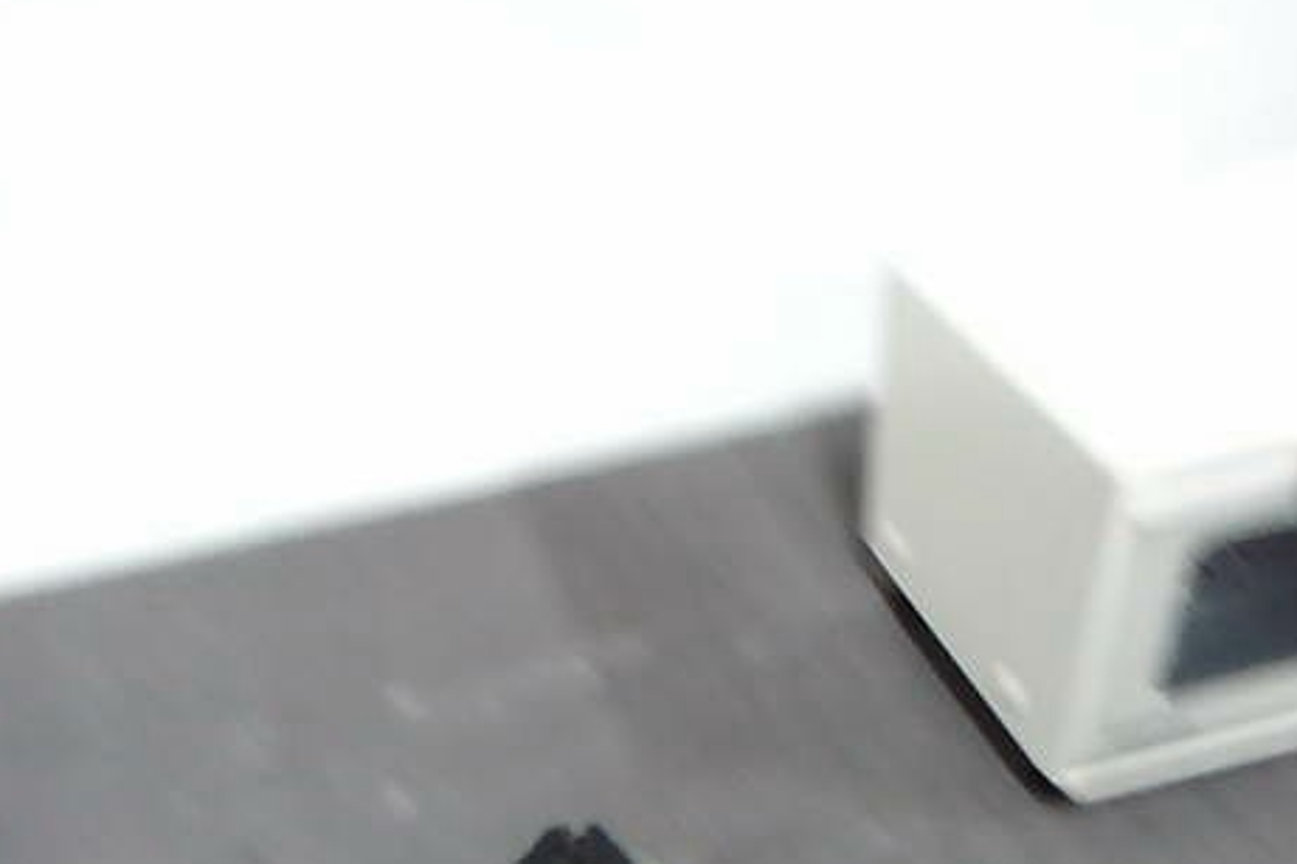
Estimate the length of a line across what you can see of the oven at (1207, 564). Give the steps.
Physical span ~ 25.5 cm
Edges: (1132, 229), (1251, 760)
Span in pixels = sqrt((1251 - 1132)**2 + (760 - 229)**2) = 544 px
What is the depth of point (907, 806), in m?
0.620
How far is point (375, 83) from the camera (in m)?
0.692
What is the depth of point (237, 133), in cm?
69.0
